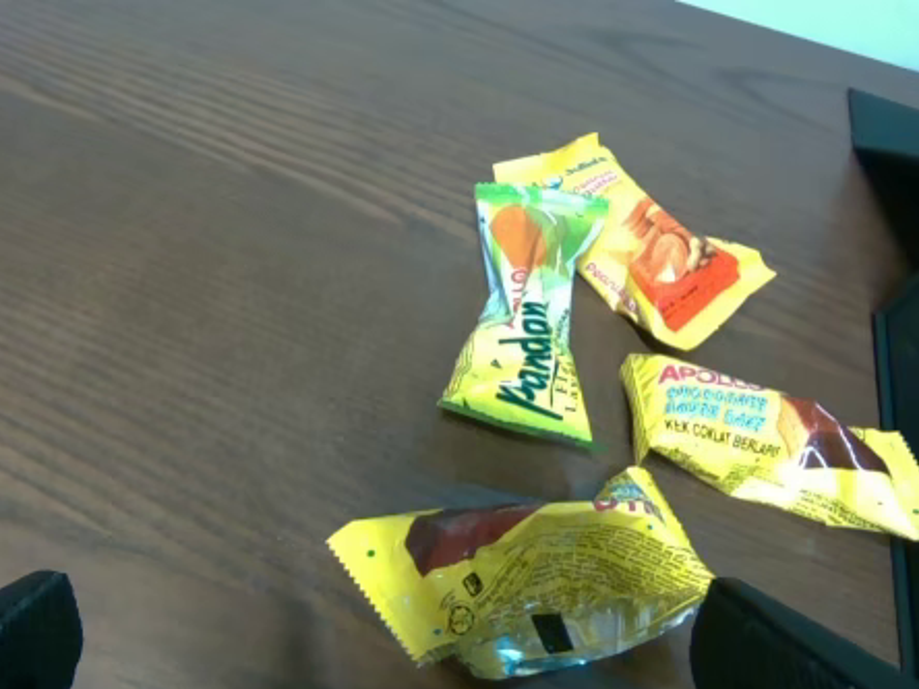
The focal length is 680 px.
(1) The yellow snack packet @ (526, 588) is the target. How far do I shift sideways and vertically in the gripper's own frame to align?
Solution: 0.040 metres to the right / 0.060 metres down
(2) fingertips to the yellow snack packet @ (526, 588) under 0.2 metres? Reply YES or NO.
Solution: YES
